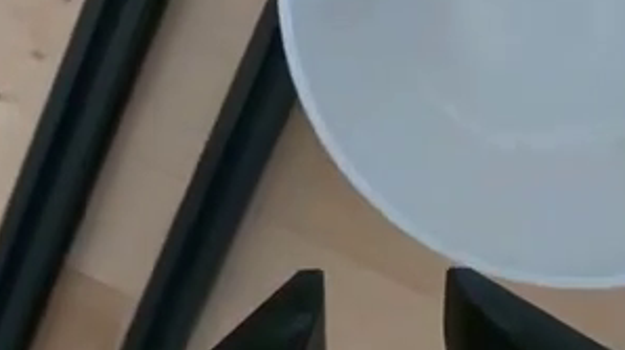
How much is the distance from the spot at pixel 294,149 to the white bowl at 596,32? The straight-line distance between the spot at pixel 294,149 and the white bowl at 596,32 is 0.108 m.
How much is the distance from the spot at pixel 212,61 to the spot at pixel 97,298? The straight-line distance between the spot at pixel 212,61 and the spot at pixel 97,298 is 0.096 m.
How much is the distance from the spot at pixel 615,101 to the spot at pixel 1,200? The straight-line distance between the spot at pixel 615,101 and the spot at pixel 1,200 is 0.207 m.
